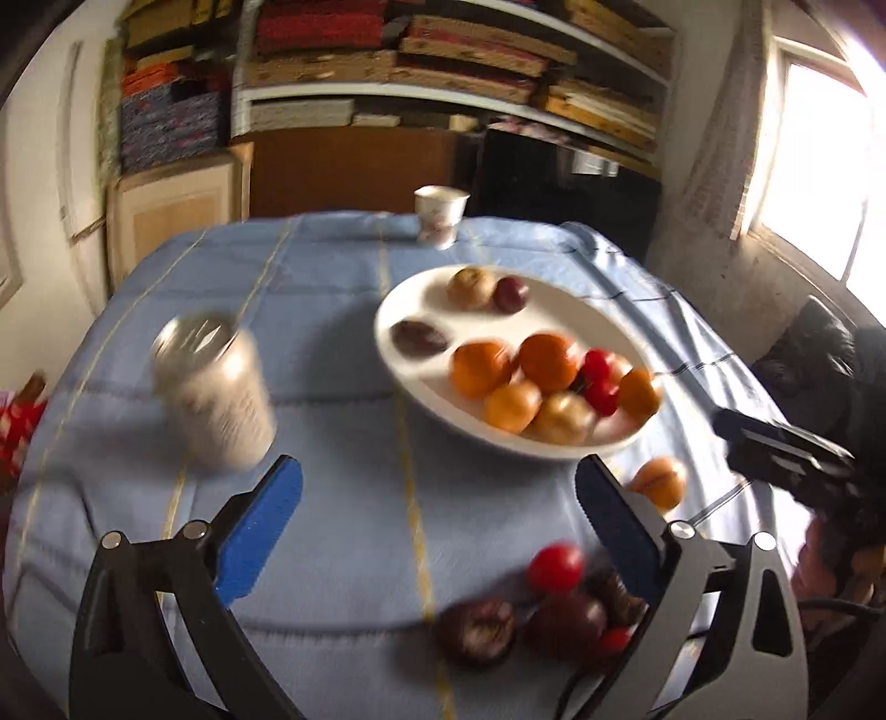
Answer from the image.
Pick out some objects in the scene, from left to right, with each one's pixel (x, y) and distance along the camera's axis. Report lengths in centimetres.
silver beverage can: [207, 375]; 14.0 cm
dark purple fruit: [412, 338]; 26.8 cm
white oval plate: [422, 296]; 33.3 cm
white paper cup: [439, 210]; 45.1 cm
small orange fruit: [477, 369]; 23.1 cm
dark purple fruit: [479, 634]; 12.4 cm
dark purple fruit: [510, 294]; 34.6 cm
small orange fruit: [511, 408]; 20.9 cm
small orange fruit: [551, 361]; 22.5 cm
red cherry tomato: [557, 567]; 14.9 cm
dark purple fruit: [569, 628]; 11.6 cm
red cherry tomato: [597, 366]; 25.0 cm
red cherry tomato: [602, 395]; 24.3 cm
dark purple fruit: [623, 608]; 12.9 cm
small orange fruit: [638, 396]; 21.5 cm
small orange fruit: [663, 480]; 19.1 cm

